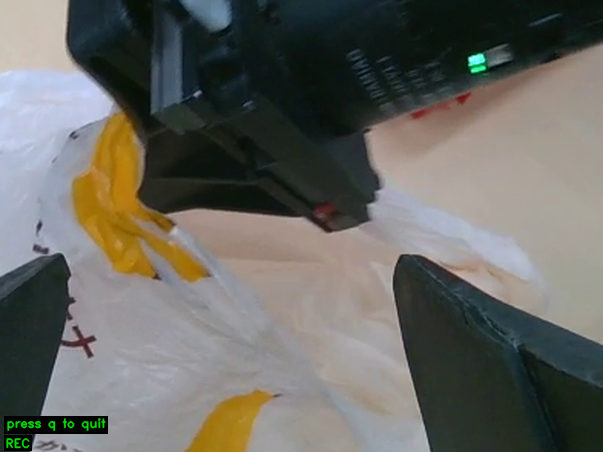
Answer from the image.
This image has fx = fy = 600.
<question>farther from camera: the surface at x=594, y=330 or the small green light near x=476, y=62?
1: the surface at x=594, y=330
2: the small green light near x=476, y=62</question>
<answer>1</answer>
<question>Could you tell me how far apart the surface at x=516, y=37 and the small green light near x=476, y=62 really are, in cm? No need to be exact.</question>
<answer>1 cm</answer>
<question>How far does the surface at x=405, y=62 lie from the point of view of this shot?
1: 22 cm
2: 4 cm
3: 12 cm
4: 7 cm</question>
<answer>3</answer>
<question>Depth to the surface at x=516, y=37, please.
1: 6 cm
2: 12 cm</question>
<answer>2</answer>
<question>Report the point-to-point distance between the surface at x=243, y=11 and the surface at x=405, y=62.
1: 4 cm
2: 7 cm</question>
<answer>1</answer>
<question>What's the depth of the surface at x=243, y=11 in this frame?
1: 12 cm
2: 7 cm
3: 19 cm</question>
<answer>1</answer>
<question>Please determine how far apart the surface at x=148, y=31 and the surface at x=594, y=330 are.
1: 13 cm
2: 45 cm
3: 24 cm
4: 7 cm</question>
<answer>2</answer>
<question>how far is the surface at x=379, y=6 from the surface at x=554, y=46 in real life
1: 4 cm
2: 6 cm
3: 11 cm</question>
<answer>1</answer>
